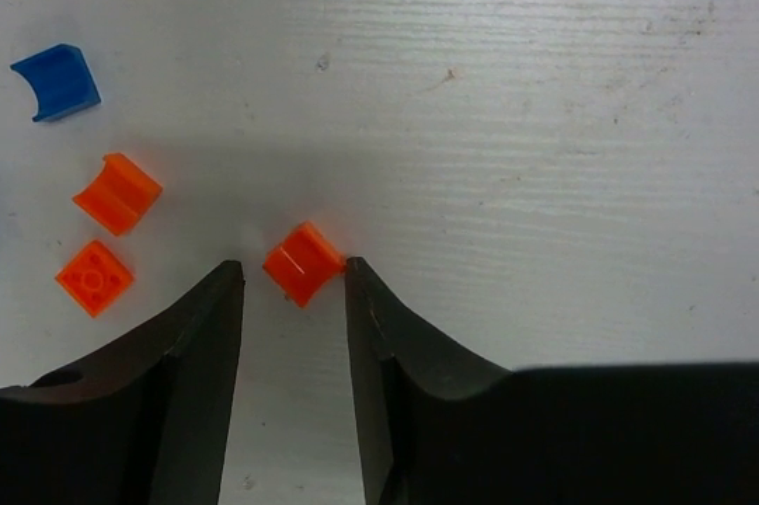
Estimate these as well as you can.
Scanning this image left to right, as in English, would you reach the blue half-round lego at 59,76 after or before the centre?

Before.

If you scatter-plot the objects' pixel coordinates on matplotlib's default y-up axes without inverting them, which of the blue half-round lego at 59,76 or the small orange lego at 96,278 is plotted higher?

The small orange lego.

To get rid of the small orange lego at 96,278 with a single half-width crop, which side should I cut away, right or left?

Left.

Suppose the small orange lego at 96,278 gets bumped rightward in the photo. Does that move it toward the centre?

Yes.

